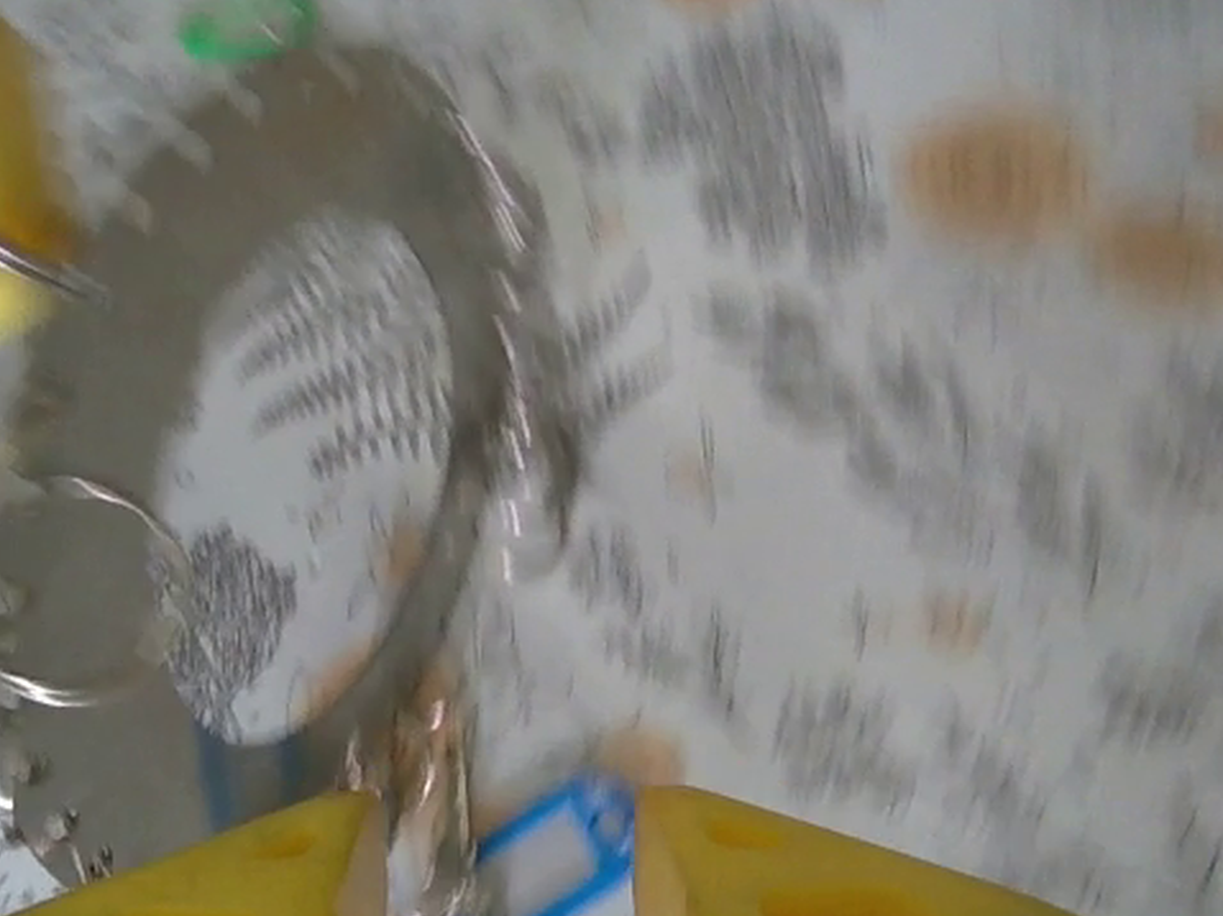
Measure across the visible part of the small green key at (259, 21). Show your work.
Real span ~ 4.8 cm
Endpoints: (183, 47), (314, 3)
Apparent span = sqrt((314 - 183)**2 + (47 - 3)**2) = 138 px
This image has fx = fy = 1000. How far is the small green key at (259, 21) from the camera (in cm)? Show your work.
Depth = focal length * real span / apparent span = 1000 * 4.8 / 138 = 34.8 cm
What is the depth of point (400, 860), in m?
0.212
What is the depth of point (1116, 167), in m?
0.232
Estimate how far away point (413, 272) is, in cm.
27.3
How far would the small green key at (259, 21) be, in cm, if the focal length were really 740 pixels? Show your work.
Depth = focal length * real span / apparent span = 740 * 4.8 / 138 = 25.7 cm
